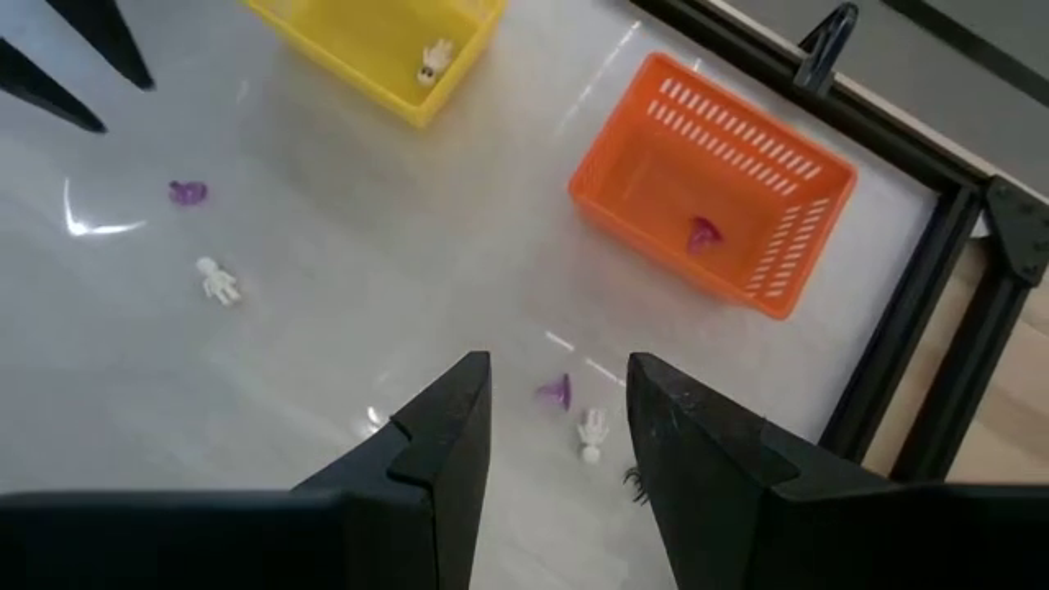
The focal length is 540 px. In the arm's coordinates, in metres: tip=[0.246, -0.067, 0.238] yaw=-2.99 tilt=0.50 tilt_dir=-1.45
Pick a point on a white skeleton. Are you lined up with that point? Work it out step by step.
White skeleton: at (220, 284)
Spot straight below the gripper: (531, 373)
Error right in the picture ≈ -0.201 m
Error up in the picture ≈ 0.056 m
Picture right, in the arm's axes = (cos(yaw), sin(yaw)) = (cos(-2.99), sin(-2.99)) = (-0.989, -0.151)
Picture up, in the arm's axes = (-sin(yaw), cos(yaw)) = (0.151, -0.989)
Move = error right * picture right + error up * picture up = -0.201 * (-0.989, -0.151) + 0.056 * (0.151, -0.989) = (0.207, -0.025) m
New position = tip + move = (0.246, -0.067) + (0.207, -0.025) = (0.453, -0.092) m
Distance to move = sqrt(0.207^2 + (-0.025)^2) = 0.209 m
Lined up (within 0.02 m)? 0.209 >= 0.02, so no
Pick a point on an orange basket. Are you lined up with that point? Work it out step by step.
Orange basket: at (694, 161)
Spot straight below the gripper: (531, 373)
Error right in the picture ≈ 0.117 m
Error up in the picture ≈ 0.150 m
Picture right, in the arm's axes = (cos(yaw), sin(yaw)) = (cos(-2.99), sin(-2.99)) = (-0.989, -0.151)
Picture up, in the arm's axes = (-sin(yaw), cos(yaw)) = (0.151, -0.989)
Move = error right * picture right + error up * picture up = 0.117 * (-0.989, -0.151) + 0.150 * (0.151, -0.989) = (-0.093, -0.166) m
New position = tip + move = (0.246, -0.067) + (-0.093, -0.166) = (0.153, -0.233) m
Distance to move = sqrt((-0.093)^2 + (-0.166)^2) = 0.190 m
Lined up (within 0.02 m)? 0.190 >= 0.02, so no
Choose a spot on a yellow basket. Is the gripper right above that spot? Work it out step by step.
Yellow basket: at (366, 38)
Spot straight below the gripper: (531, 373)
Error right in the picture ≈ -0.117 m
Error up in the picture ≈ 0.234 m
Picture right, in the arm's axes = (cos(yaw), sin(yaw)) = (cos(-2.99), sin(-2.99)) = (-0.989, -0.151)
Picture up, in the arm's axes = (-sin(yaw), cos(yaw)) = (0.151, -0.989)
Move = error right * picture right + error up * picture up = -0.117 * (-0.989, -0.151) + 0.234 * (0.151, -0.989) = (0.151, -0.214) m
New position = tip + move = (0.246, -0.067) + (0.151, -0.214) = (0.397, -0.281) m
Distance to move = sqrt(0.151^2 + (-0.214)^2) = 0.262 m
Lined up (within 0.02 m)? 0.262 >= 0.02, so no
